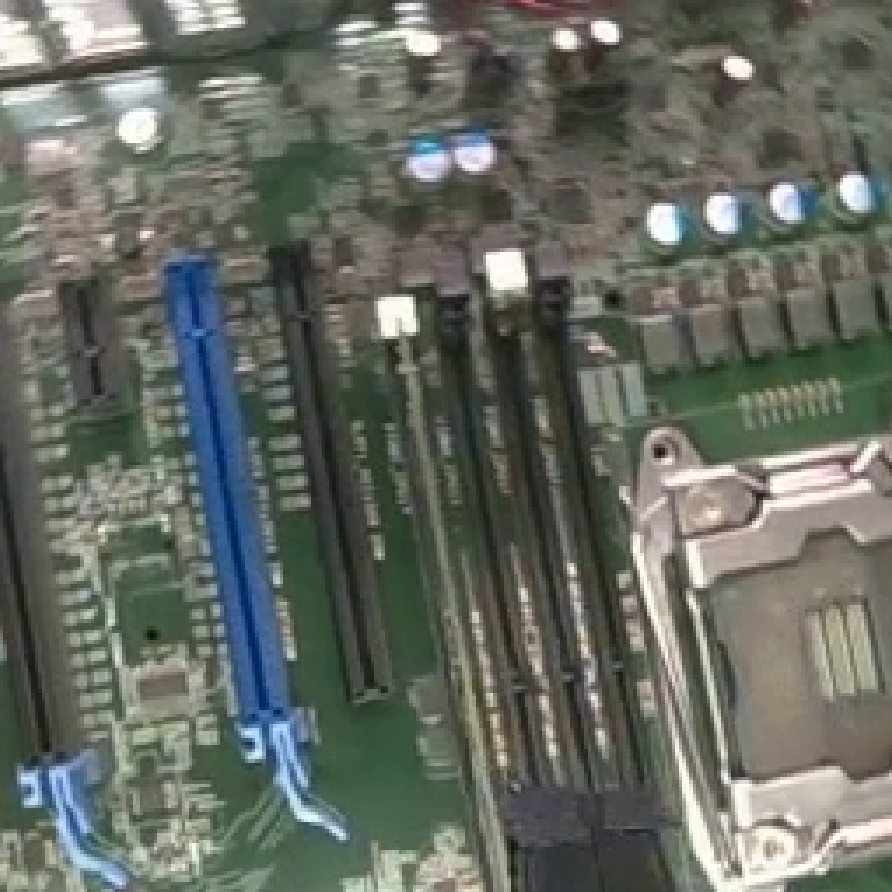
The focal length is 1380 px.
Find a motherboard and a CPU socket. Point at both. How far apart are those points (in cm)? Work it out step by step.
Motherboard: pixel (173, 491), depth ≈ 27.3 cm
CPU socket: pixel (858, 715), depth ≈ 28.2 cm
Offset in the image plane ≈ 14.6 cm
Depth offset = 28.2 − 27.3 = 0.9 cm
Distance = √(offset in the image plane² + depth offset²) = √(14.6² + 0.9²) = 14.6 cm
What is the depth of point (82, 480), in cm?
27.1
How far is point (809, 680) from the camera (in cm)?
28.1
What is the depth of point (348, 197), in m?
0.28
